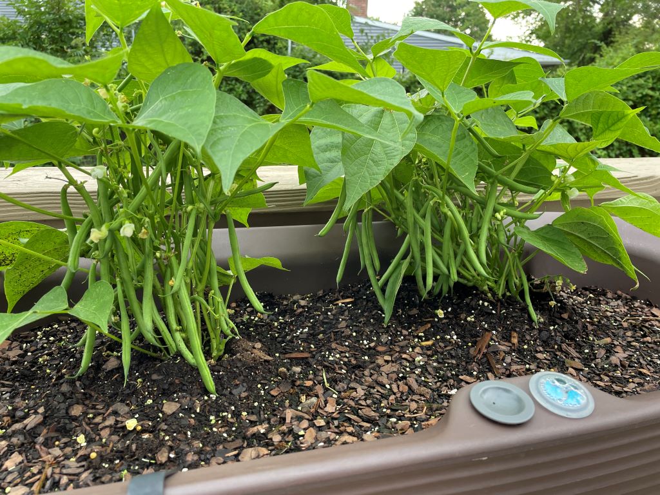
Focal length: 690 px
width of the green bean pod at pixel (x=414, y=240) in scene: 1 centimeter
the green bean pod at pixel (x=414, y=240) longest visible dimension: 13 centimeters
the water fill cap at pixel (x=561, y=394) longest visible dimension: 6 centimeters
